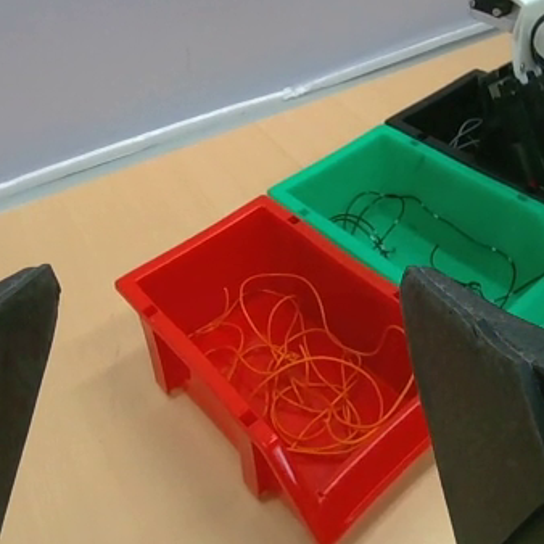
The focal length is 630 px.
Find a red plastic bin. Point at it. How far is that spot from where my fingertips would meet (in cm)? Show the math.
Where the fingertips would meet: pixel (227, 277), depth ≈ 14.9 cm
Red plastic bin: pixel (174, 292), depth ≈ 40.7 cm
Forward = object depth - fingertip depth = 40.7 - 14.9 = 25.8 cm
Right of the fingertips ≈ -4.4 cm
Down from the fingertips ≈ 3.8 cm
Total distance = √(forward² + right² + down²) = √(25.8² + (-4.4)² + 3.8²) = 26.4 cm
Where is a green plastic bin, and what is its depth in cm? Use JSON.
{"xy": [457, 222], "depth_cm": 45.6}
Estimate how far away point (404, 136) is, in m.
0.472
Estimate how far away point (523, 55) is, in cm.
41.4
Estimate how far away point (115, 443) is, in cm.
38.2
